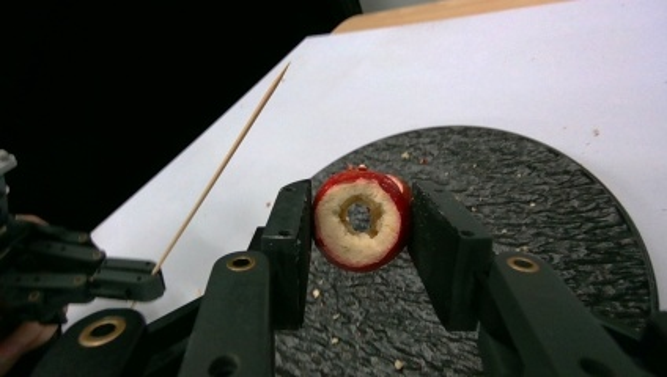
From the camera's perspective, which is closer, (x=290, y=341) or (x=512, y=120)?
(x=290, y=341)

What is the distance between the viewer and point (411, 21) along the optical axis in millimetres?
451

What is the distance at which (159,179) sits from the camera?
1.582ft

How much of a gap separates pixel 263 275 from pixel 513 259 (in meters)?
0.05

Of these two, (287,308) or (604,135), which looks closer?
(287,308)

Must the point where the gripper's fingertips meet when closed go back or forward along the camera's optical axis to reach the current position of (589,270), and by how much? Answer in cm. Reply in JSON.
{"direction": "forward", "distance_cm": 2.7}

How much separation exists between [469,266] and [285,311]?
0.04 metres

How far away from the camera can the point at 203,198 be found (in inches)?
14.71

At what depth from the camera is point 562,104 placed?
22.7 centimetres

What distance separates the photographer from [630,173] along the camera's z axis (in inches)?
6.92

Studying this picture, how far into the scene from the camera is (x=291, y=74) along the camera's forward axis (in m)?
0.52

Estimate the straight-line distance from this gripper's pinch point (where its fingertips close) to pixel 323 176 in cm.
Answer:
14.9

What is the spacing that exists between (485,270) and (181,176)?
0.45 meters

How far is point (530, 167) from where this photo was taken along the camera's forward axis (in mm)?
184

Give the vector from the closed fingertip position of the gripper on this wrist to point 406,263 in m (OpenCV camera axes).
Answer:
(0.033, 0.036, 0.080)

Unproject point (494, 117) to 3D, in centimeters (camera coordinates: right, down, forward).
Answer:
(11.9, -5.2, 24.9)

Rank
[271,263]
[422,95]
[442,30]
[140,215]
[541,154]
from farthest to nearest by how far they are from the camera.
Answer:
[140,215], [442,30], [422,95], [541,154], [271,263]

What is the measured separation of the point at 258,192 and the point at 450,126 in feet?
0.62

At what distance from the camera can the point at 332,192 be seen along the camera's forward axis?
9.7cm

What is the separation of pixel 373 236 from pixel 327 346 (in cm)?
10.9

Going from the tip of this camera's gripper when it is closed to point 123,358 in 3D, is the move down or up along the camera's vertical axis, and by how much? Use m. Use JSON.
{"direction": "down", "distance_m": 0.019}

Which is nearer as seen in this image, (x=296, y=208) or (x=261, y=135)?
(x=296, y=208)

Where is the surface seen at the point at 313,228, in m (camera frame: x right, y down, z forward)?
(-0.006, 0.012, 0.100)

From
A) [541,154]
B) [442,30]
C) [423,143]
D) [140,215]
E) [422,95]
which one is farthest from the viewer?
[140,215]

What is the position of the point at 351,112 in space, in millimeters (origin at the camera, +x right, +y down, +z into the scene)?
(19, -78, 353)

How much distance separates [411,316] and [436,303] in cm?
9.5

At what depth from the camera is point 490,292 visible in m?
0.07
